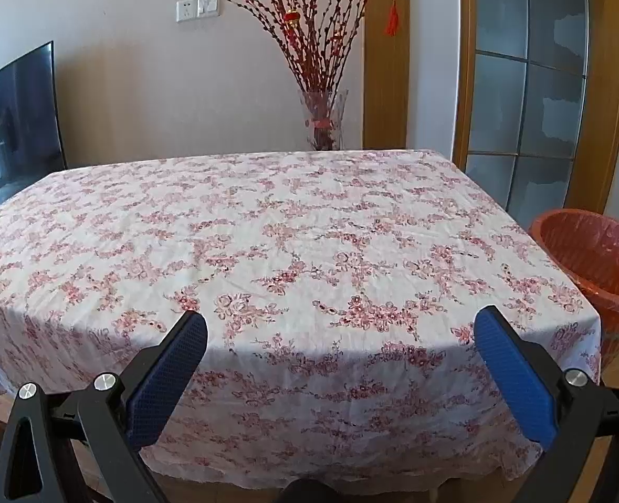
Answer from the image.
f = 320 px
Relative to the camera, is pixel (116, 145) farther off than pixel (179, 455)?
(A) Yes
(B) No
A
Find the difference in distance from the camera, pixel (593, 268) versus pixel (169, 305).
(A) 724 mm
(B) 155 mm
(C) 335 mm
(D) 1566 mm
B
Compute the depth of pixel (159, 247) in camera coordinates.
(A) 395 mm
(B) 202 mm
A
i need the depth for pixel (378, 195)
(A) 364 mm
(B) 727 mm
(C) 515 mm
(D) 1027 mm
C
